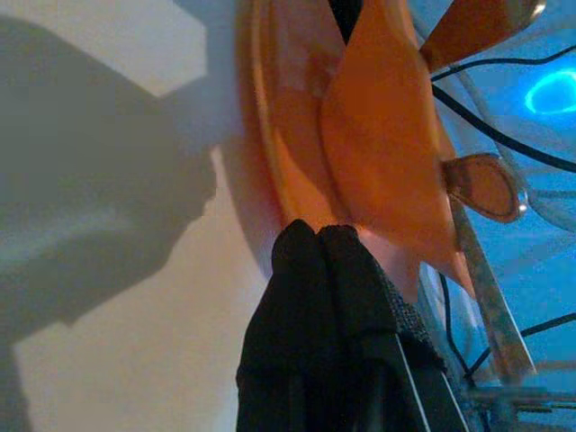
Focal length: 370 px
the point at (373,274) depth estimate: 7.3 cm
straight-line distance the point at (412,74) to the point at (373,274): 8.5 cm
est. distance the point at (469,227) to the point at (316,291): 8.6 cm
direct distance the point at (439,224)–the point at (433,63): 5.7 cm
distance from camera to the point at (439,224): 13.3 cm
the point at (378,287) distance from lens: 6.9 cm
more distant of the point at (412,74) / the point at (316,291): The point at (412,74)
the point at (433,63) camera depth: 12.5 cm
